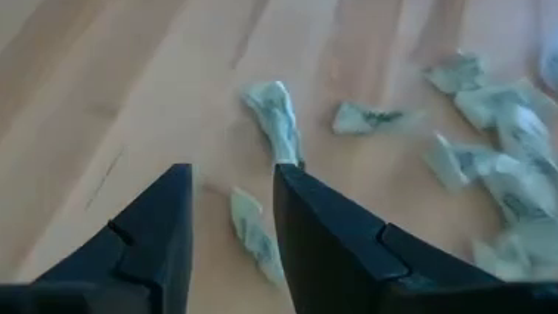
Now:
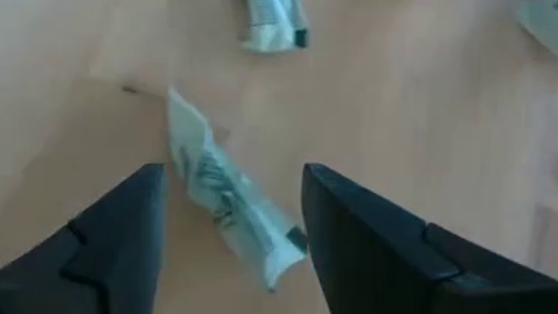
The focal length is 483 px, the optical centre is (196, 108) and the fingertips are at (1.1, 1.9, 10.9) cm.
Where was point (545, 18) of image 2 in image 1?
[435, 159]
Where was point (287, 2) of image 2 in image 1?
[294, 145]
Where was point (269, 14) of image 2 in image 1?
[285, 152]
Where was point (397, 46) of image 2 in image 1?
[355, 173]
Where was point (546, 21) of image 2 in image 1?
[436, 161]
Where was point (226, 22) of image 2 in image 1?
[260, 156]
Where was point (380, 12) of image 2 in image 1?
[344, 154]
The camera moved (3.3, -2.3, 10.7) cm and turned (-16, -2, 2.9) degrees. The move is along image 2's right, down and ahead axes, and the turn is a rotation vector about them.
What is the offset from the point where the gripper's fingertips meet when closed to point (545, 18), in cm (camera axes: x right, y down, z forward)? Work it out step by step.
Match in image 1: (435, 159)
Lens distortion: small
Corrected for the turn = (435, 159) rotated by (16, 2, -2.9) degrees = (459, 10)
Shift in x = 459 − 545 = -86 px
Pixels from centre = 459 − 196 = 263 px
Depth = (focal length × move right − pixels from centre × move ahead) ÷ shift = (483 × 3.3 − 263 × 10.7) ÷ (-86) = (1593.9 − 2814.1) ÷ (-86) = -1220.2 ÷ (-86) = 14.2 cm
Right of the camera = (x − centre x) × depth ÷ focal length = (545 − 196) × 14.2 ÷ 483 = 10.3 cm
Down from the camera = (y − centre y) × depth ÷ focal length = (18 − 108) × 14.2 ÷ 483 = -2.6 cm
From the fingertips = (right, down, depth) − fingertips = (10.3, -2.6, 14.2) − (1.1, 1.9, 10.9) = (9.2, -4.5, 3.3) cm
Is that point where the fingertips would close? no
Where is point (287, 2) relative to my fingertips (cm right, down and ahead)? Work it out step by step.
Match in image 1: (294, 145)
Lens distortion: small
Corrected for the turn = (294, 145) rotated by (16, 2, -2.9) degrees = (312, 3)
Shift in x = 312 − 287 = 25 px
Pixels from centre = 312 − 196 = 116 px
Depth = (focal length × move right − pixels from centre × move ahead) ÷ shift = (483 × 3.3 − 116 × 10.7) ÷ 25 = (1593.9 − 1241.2) ÷ 25 = 352.7 ÷ 25 = 14.1 cm
Right of the camera = (x − centre x) × depth ÷ focal length = (287 − 196) × 14.1 ÷ 483 = 2.7 cm
Down from the camera = (y − centre y) × depth ÷ focal length = (2 − 108) × 14.1 ÷ 483 = -3.1 cm
From the fingertips = (right, down, depth) − fingertips = (2.7, -3.1, 14.1) − (1.1, 1.9, 10.9) = (1.6, -5.0, 3.2) cm
Is that point where the fingertips would close? no
